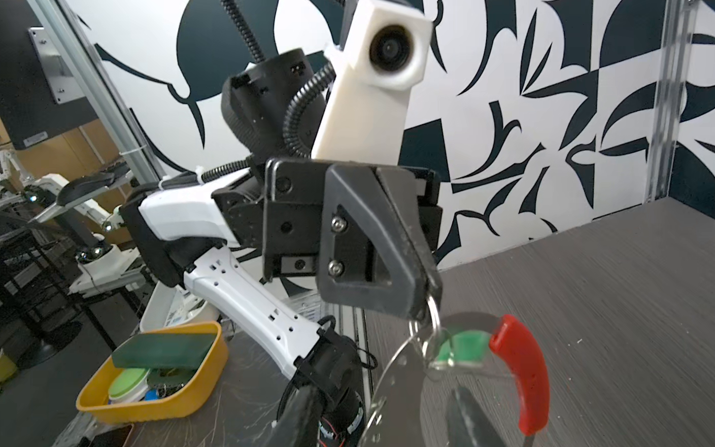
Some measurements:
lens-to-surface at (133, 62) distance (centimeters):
58
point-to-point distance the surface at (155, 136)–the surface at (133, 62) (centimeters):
12
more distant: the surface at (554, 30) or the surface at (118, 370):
surface at (118, 370)
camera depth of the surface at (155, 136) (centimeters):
64
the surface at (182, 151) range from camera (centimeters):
65
